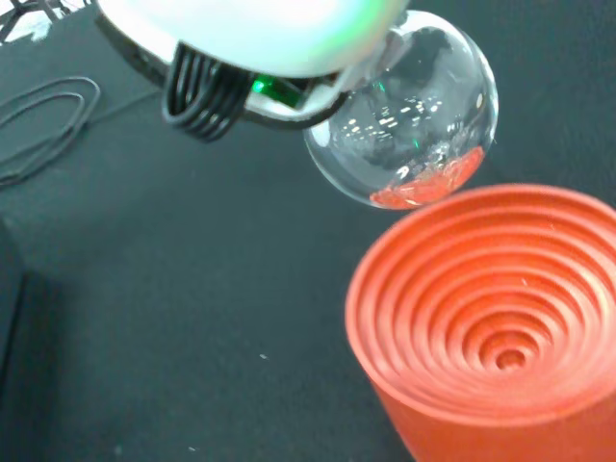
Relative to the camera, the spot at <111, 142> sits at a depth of 45.5 cm.
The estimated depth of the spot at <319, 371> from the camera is 24.8 cm.
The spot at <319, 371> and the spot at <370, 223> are 8.4 cm apart.
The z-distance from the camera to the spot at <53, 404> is 28.7 cm.
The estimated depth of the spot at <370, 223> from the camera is 29.7 cm.
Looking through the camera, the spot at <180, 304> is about 30.4 cm away.
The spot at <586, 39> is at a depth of 33.8 cm.
